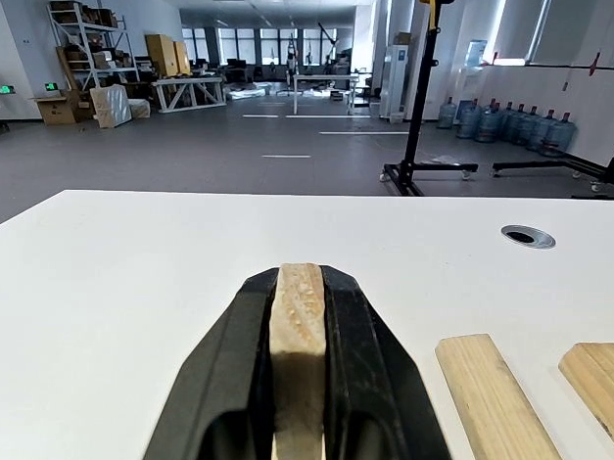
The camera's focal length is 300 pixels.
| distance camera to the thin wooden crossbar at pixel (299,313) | 68 mm |
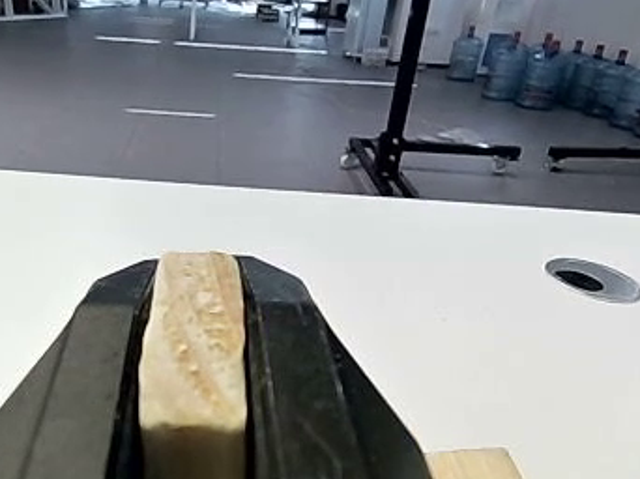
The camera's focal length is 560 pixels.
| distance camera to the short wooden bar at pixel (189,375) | 65 mm |
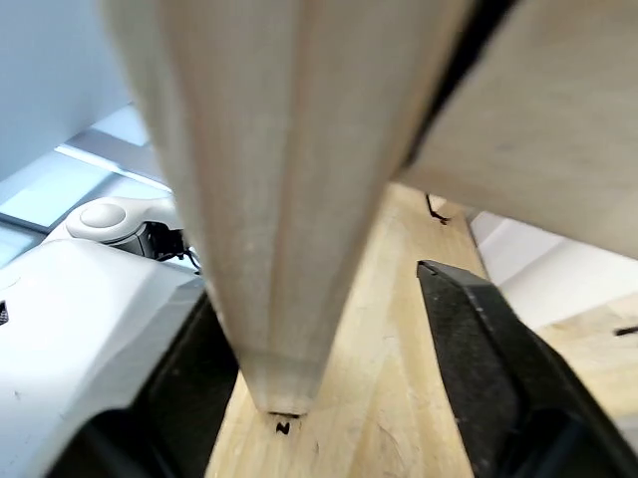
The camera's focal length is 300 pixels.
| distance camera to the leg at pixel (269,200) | 42 mm |
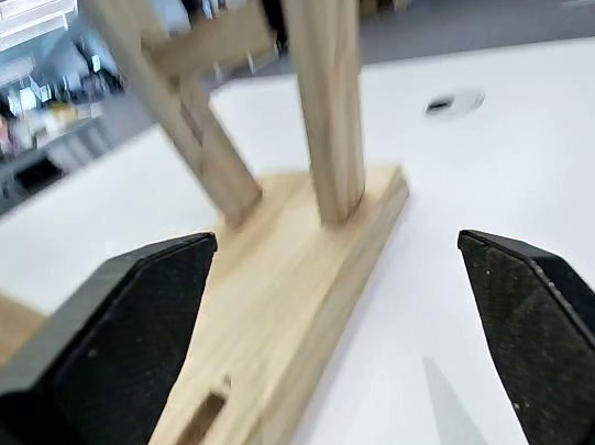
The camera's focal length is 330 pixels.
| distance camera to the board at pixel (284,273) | 186 mm |
